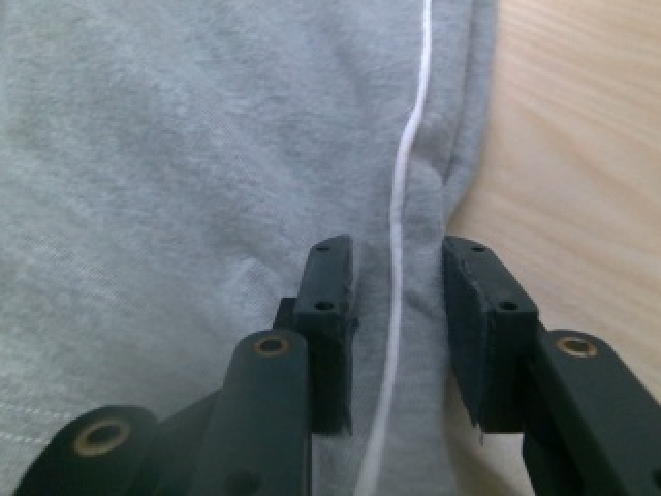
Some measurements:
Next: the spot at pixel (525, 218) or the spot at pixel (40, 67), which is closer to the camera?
the spot at pixel (525, 218)
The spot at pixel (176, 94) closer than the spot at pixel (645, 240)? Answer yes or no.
no
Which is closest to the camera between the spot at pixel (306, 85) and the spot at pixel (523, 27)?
the spot at pixel (306, 85)
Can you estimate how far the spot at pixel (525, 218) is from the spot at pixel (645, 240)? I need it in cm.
3.2 cm
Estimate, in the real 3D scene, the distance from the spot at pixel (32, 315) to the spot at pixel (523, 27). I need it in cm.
18.2 cm
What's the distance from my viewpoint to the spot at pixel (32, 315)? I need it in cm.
10.5 cm
